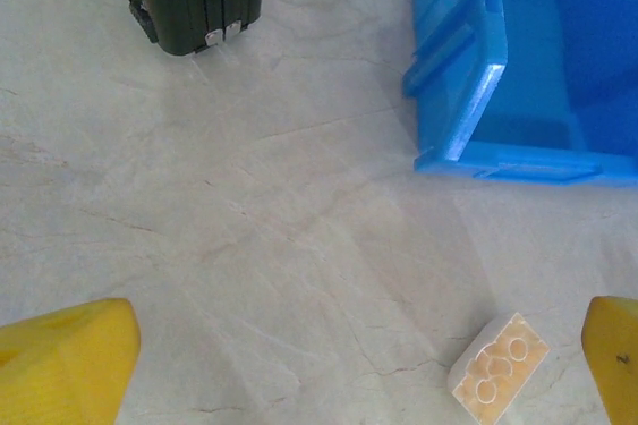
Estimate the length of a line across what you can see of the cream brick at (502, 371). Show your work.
Actual size ≈ 3.7 cm
Endpoints: (469, 346), (521, 385)
Size in the image = √((521 − 469)² + (385 − 346)²) = 65 px
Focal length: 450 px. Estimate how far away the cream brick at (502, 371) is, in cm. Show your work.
Depth = focal length × actual size ÷ size in the image = 450 × 3.7 ÷ 65 = 25.6 cm
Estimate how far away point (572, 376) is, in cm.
29.8
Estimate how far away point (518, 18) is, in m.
0.353
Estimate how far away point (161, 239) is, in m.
0.249
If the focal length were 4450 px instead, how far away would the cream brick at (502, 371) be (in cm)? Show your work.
Depth = focal length × actual size ÷ size in the image = 4450 × 3.7 ÷ 65 = 253.3 cm
